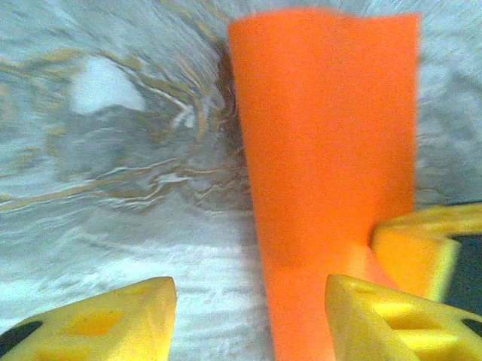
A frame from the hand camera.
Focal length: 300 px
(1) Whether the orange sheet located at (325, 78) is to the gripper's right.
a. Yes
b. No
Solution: a
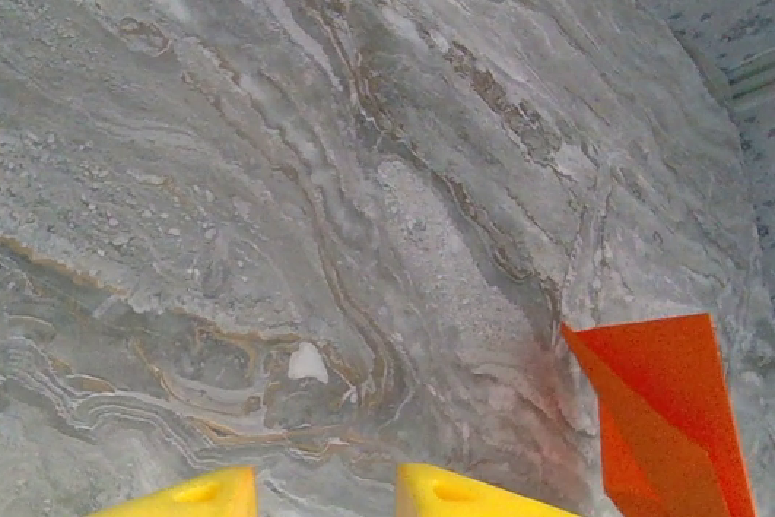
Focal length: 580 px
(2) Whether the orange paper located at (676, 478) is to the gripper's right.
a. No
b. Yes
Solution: b
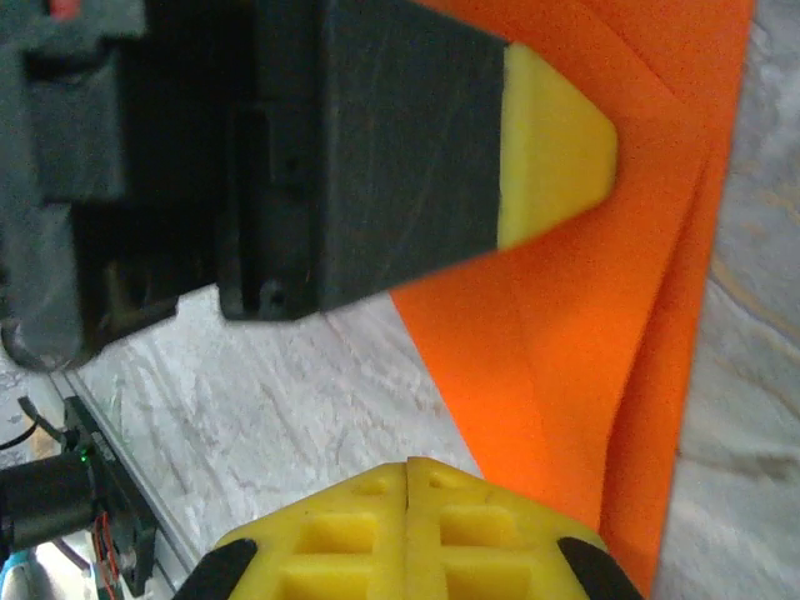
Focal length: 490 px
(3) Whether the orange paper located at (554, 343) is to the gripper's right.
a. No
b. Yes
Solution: b
